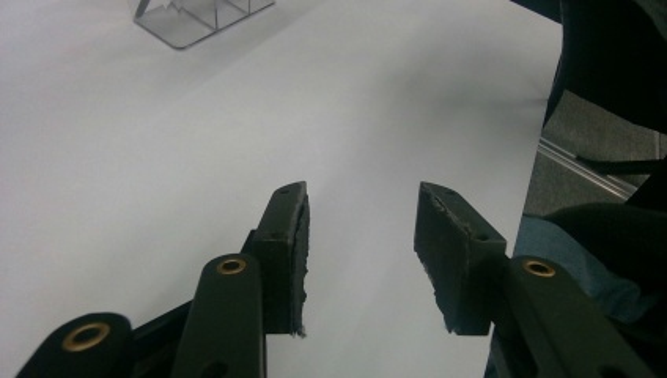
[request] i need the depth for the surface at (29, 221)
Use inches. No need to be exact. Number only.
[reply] 7
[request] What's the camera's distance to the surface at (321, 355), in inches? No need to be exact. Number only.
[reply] 7
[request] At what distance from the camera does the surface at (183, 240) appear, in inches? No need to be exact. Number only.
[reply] 8
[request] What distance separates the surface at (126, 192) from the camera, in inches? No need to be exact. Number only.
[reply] 8
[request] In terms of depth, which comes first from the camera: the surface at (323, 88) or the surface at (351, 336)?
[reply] surface at (351, 336)
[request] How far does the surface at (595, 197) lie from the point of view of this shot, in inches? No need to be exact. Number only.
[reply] 43
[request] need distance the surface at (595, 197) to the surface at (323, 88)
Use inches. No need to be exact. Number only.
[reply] 47
